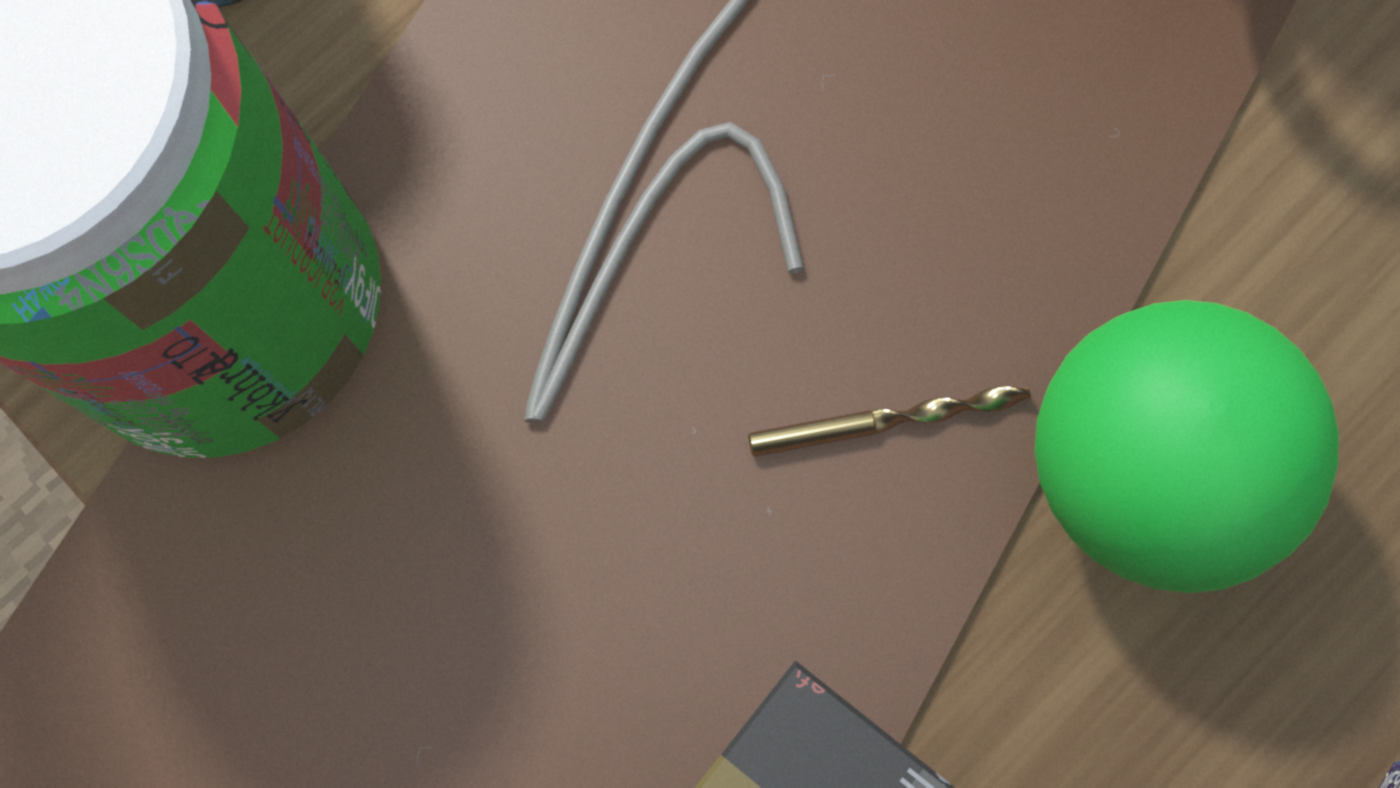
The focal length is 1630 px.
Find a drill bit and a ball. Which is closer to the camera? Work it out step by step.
Drill bit: pixel (878, 420), depth ~ 41.1 cm
Ball: pixel (1187, 446), depth ~ 34.2 cm
Depths: 34.2 < 41.1
Closer to the camera: ball
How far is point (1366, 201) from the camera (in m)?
0.425
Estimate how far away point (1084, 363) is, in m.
0.364
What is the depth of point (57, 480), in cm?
135.5
